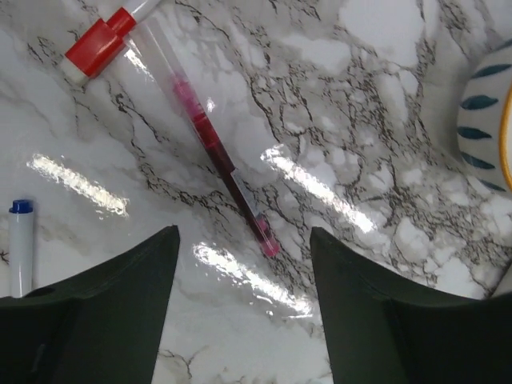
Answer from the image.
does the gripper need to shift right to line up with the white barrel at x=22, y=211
no
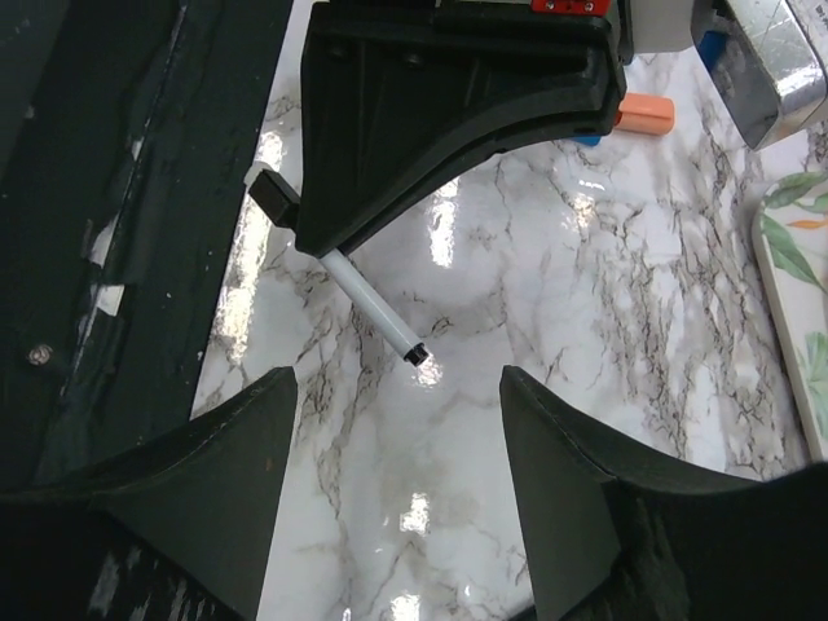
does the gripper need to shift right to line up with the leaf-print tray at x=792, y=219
yes
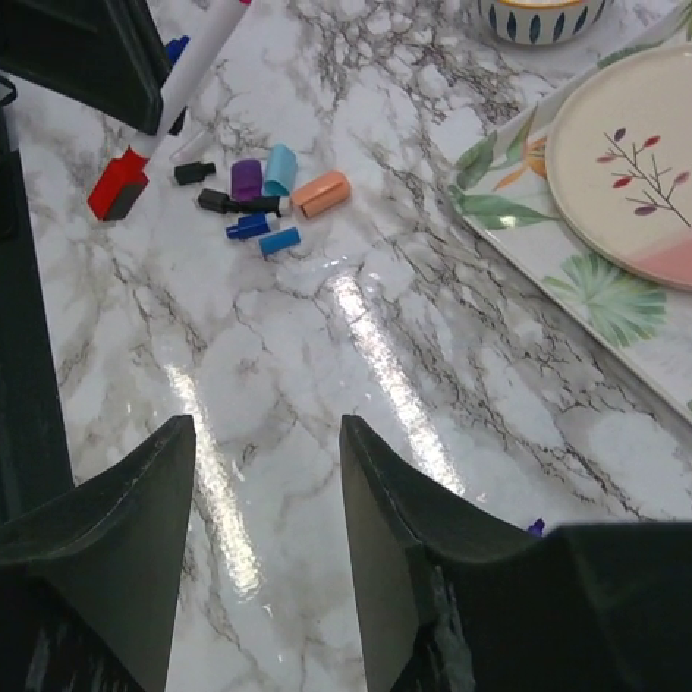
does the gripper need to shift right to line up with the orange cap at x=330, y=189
yes
